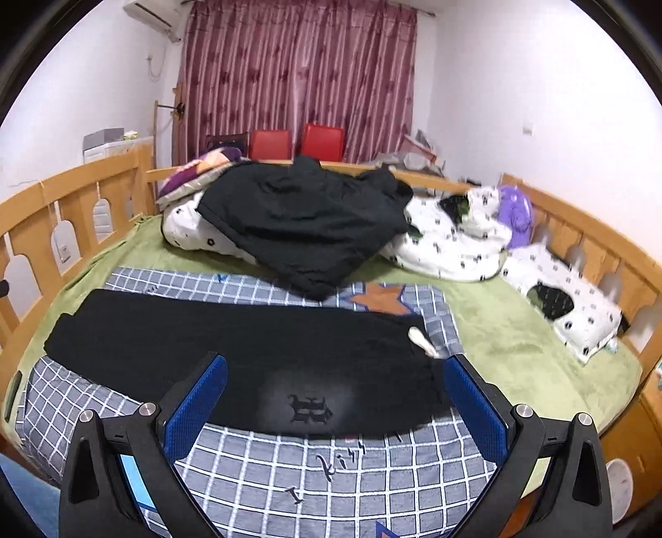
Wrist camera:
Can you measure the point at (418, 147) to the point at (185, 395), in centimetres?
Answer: 239.2
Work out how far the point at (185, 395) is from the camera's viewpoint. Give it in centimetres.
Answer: 7.4
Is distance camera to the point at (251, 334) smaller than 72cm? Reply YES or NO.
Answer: YES
